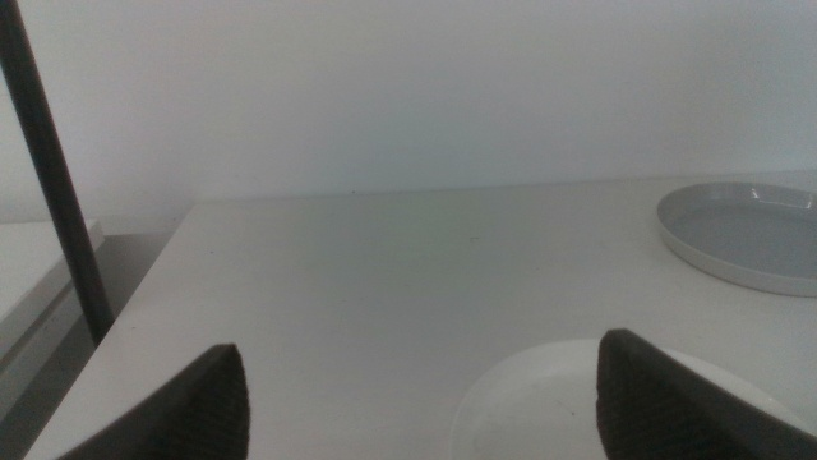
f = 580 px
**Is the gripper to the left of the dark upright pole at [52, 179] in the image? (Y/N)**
N

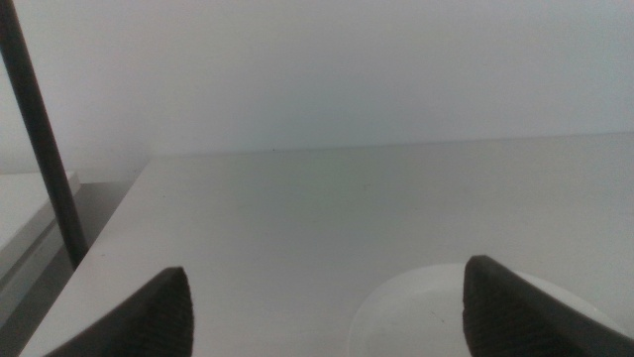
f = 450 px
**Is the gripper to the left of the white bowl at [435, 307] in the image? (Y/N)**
Y

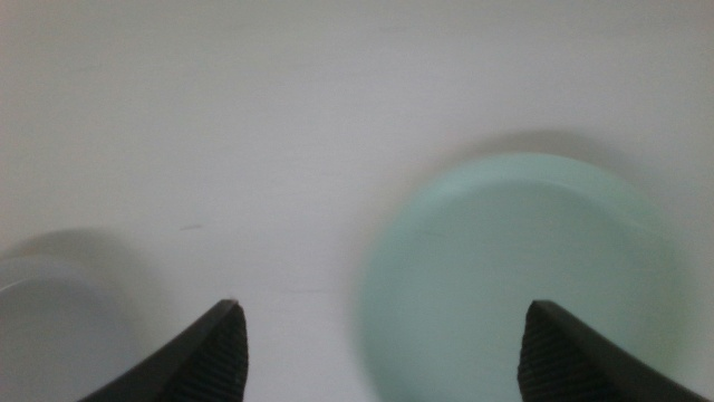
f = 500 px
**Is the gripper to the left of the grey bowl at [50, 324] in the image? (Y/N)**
N

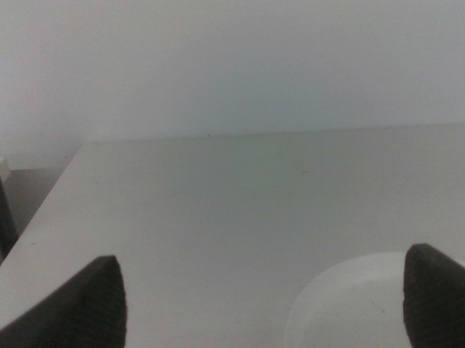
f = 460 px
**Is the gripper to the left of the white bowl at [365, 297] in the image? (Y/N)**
Y

